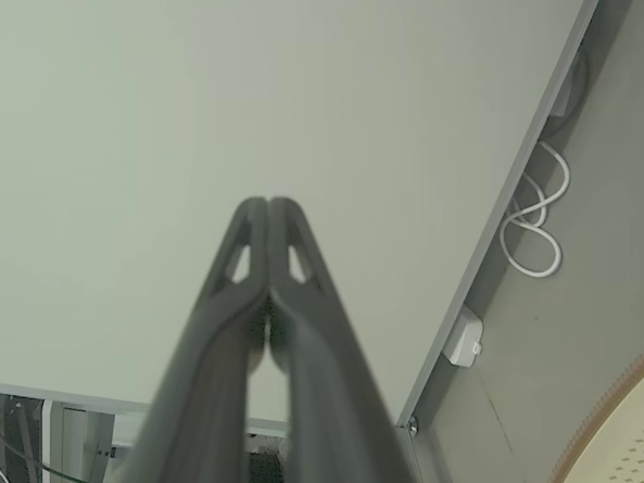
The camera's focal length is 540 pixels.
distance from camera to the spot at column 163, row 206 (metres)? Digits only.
0.781

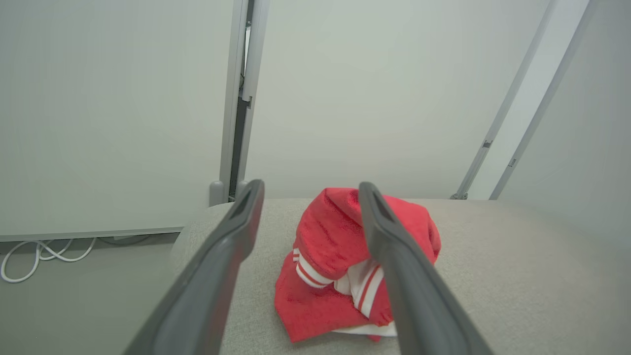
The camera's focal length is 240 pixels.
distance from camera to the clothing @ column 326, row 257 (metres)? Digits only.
0.208

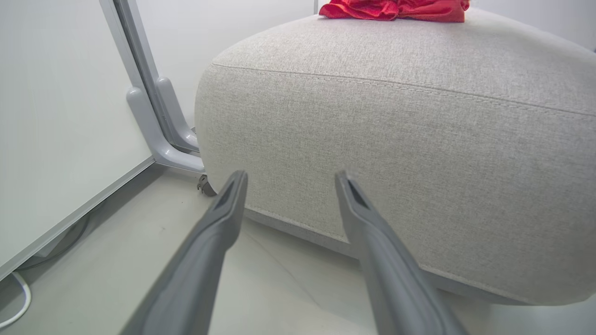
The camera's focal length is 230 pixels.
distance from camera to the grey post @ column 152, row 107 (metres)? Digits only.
0.539

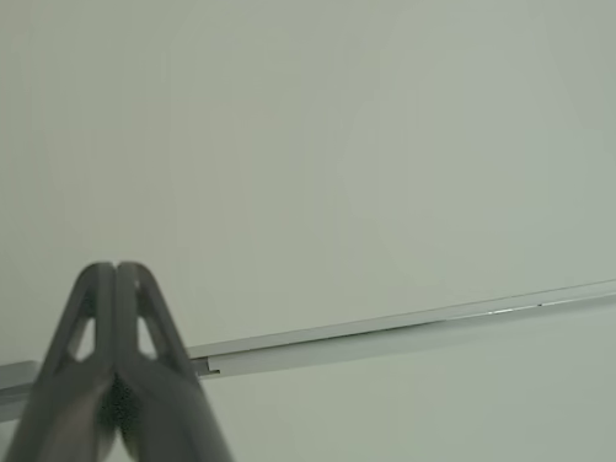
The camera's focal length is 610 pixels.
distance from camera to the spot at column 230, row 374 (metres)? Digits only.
0.931

